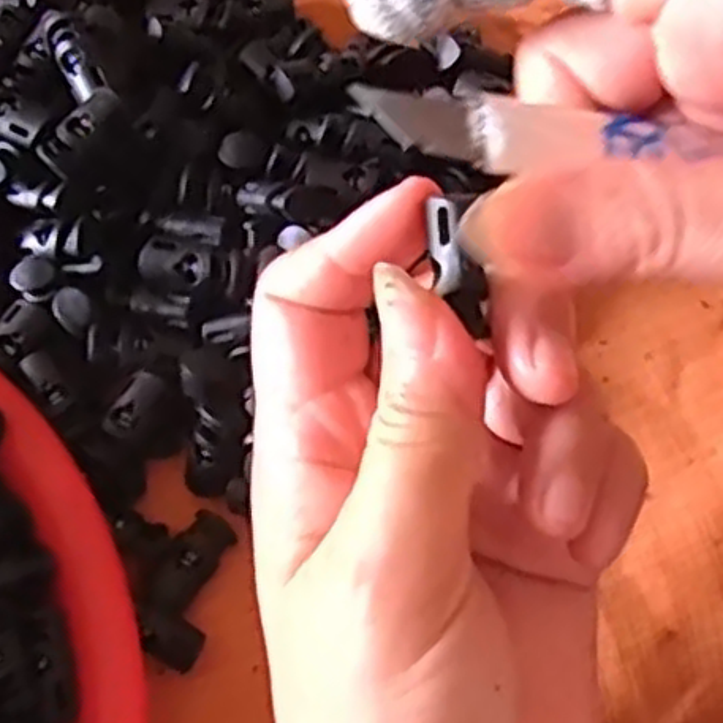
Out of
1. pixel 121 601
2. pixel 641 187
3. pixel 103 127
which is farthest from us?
pixel 103 127

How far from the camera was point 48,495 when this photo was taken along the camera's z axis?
0.832 feet

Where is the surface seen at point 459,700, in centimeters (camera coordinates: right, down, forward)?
(1.6, 5.6, 16.5)

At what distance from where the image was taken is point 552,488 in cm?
17.5

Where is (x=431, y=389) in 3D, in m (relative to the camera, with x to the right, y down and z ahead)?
(0.012, 0.005, 0.173)

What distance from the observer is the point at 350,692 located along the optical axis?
0.165m

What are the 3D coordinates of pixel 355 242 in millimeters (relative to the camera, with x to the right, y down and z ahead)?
(-1, -23, 189)

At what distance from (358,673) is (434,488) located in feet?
0.109

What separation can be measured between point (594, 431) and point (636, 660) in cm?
10.8

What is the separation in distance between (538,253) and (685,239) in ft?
0.074

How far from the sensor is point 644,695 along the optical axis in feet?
0.862

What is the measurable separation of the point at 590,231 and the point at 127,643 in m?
0.157

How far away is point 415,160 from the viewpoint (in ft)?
0.920

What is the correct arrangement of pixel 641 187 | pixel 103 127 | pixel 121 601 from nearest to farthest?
pixel 641 187
pixel 121 601
pixel 103 127

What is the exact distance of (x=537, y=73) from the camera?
0.194 meters

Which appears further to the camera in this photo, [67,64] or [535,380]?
[67,64]

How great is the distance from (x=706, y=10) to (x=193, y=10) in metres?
0.194

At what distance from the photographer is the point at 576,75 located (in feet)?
0.620

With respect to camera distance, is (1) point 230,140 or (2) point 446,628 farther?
(1) point 230,140

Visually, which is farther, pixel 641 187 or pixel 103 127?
pixel 103 127

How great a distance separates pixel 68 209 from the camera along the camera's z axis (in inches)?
11.18

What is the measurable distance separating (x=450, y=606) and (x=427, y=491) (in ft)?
0.065

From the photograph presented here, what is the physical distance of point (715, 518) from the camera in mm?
269
